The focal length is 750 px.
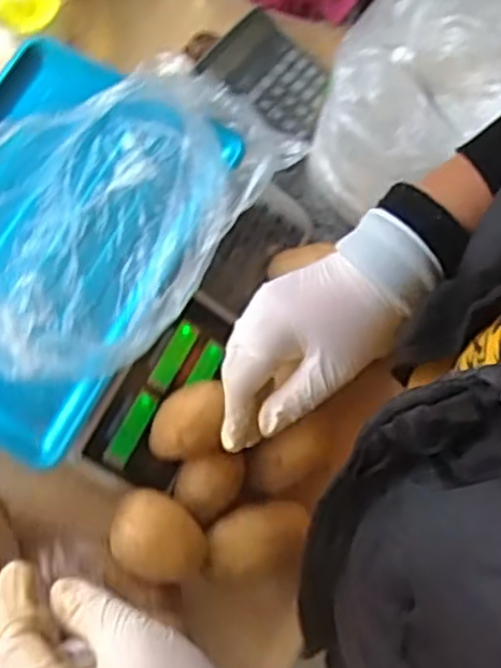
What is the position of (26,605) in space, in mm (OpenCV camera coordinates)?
(-108, 128, 377)

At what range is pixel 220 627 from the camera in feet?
2.361

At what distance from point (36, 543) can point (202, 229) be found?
1.013 ft

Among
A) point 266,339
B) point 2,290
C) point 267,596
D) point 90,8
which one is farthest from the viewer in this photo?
point 90,8

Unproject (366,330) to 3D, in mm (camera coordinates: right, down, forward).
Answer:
(65, -4, 436)

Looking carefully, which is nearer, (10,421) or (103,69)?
(10,421)

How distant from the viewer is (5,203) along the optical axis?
592mm

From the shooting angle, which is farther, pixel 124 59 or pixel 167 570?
pixel 124 59

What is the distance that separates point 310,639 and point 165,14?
26.92 inches

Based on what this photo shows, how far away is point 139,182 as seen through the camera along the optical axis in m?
0.653

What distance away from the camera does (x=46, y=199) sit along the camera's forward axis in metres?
0.636

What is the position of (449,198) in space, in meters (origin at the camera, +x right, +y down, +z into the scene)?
(0.115, -0.080, 0.438)

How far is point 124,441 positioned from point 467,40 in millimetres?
463

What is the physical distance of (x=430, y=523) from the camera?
32.2cm

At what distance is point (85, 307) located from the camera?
0.627 m

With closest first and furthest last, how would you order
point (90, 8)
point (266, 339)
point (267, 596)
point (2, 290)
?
point (266, 339) < point (2, 290) < point (267, 596) < point (90, 8)

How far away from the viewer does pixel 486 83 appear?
2.156ft

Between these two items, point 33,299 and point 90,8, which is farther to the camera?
point 90,8

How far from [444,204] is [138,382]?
33.0cm

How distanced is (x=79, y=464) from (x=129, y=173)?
0.253 metres

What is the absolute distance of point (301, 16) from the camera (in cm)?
82.2

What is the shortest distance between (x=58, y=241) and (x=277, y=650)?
1.366ft

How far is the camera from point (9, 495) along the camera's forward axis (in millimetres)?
727
